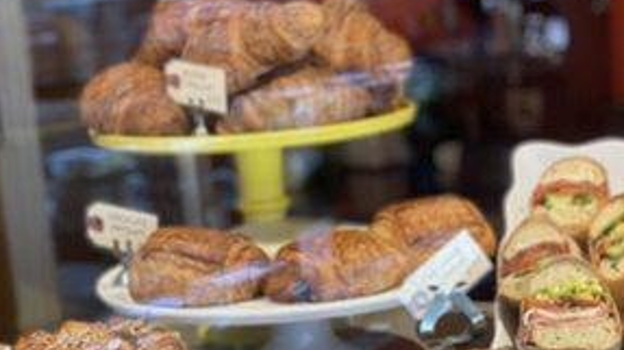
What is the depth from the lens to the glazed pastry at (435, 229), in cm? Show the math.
Opposite edges: (372, 228), (485, 215)
True size across the line of sight ≈ 15.5 cm
Size in the image = √((485 - 372)² + (228 - 215)²) = 114 px
Focal length ≈ 1640 px
Depth = focal length × true size / size in the image = 1640 × 15.5 / 114 = 223.0 cm
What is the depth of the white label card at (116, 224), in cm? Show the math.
Opposite edges: (84, 211), (157, 229)
True size across the line of sight ≈ 10.1 cm
Size in the image = √((157 - 84)² + (229 - 211)²) = 75 px
Depth = focal length × true size / size in the image = 1640 × 10.1 / 75 = 220.9 cm
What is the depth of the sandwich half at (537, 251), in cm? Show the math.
Opposite edges: (497, 295), (574, 239)
True size across the line of sight ≈ 12.2 cm
Size in the image = √((574 - 497)² + (295 - 239)²) = 95 px
Depth = focal length × true size / size in the image = 1640 × 12.2 / 95 = 210.6 cm
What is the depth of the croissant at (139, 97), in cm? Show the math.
Opposite edges: (78, 112), (186, 113)
True size across the line of sight ≈ 15.4 cm
Size in the image = √((186 - 78)² + (113 - 112)²) = 108 px
Depth = focal length × true size / size in the image = 1640 × 15.4 / 108 = 233.9 cm
